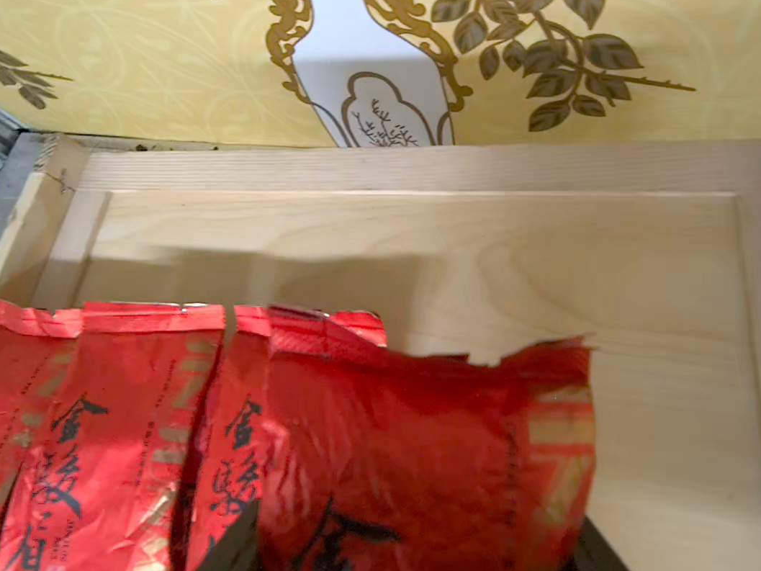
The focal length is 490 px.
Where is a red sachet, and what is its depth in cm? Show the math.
Pixel: (430, 467)
Edge pixels: (264, 493), (584, 503)
Span in pixels = √((584 − 264)² + (503 − 493)²) = 320 px
Real span ≈ 5.1 cm
Distance = focal length × real span ÷ span in pixels = 490 × 5.1 ÷ 320 = 7.8 cm
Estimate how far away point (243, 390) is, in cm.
15.0
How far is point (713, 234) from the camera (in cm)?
15.5
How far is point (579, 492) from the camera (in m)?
0.078
